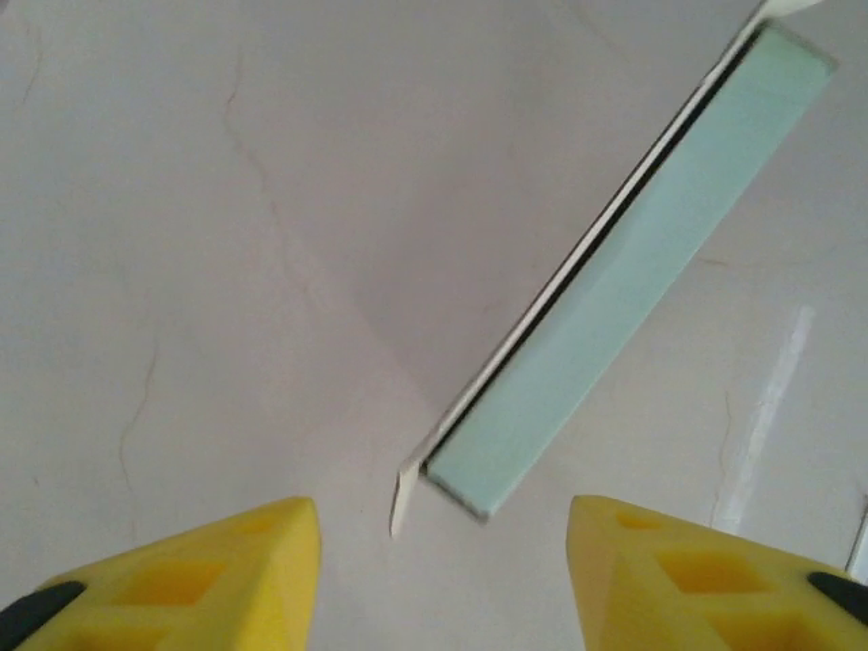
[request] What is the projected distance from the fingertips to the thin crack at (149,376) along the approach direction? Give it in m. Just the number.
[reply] 0.23
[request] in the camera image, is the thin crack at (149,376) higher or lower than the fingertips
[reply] higher
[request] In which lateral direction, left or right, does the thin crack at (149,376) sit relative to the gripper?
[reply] left
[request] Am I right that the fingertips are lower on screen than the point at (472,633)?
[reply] no
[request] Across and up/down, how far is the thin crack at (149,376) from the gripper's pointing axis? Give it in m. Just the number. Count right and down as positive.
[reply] [-0.19, 0.11]
